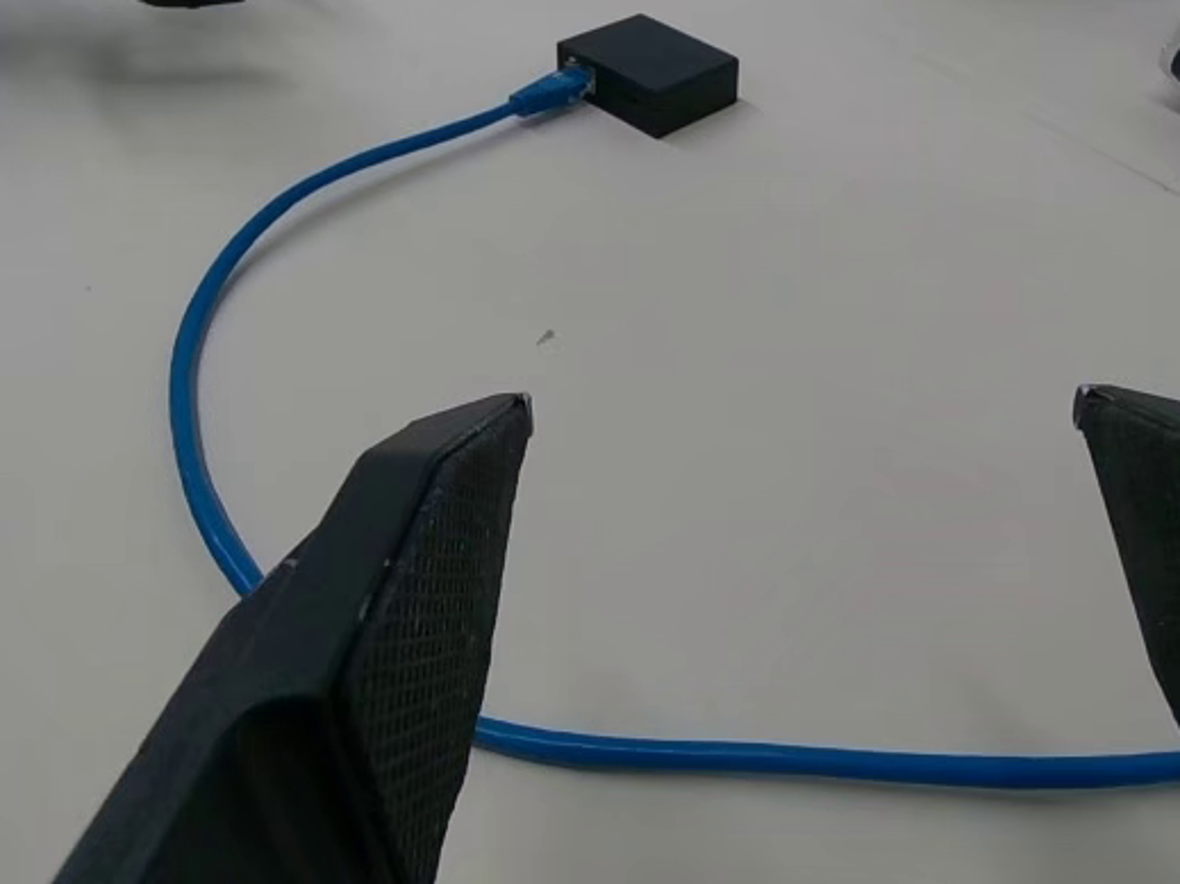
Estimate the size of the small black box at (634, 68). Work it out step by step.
Actual size ≈ 6.2 cm
Edges: (569, 38), (719, 108)
Size in the image = √((719 - 569)² + (108 - 38)²) = 166 px
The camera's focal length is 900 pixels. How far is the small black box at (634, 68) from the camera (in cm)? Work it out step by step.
Depth = focal length × actual size / size in the image = 900 × 6.2 / 166 = 33.6 cm
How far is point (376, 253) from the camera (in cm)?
25.8
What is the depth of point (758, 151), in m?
0.321
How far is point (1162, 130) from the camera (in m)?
0.352
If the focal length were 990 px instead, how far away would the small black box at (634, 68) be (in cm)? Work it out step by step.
Depth = focal length × actual size / size in the image = 990 × 6.2 / 166 = 37.0 cm
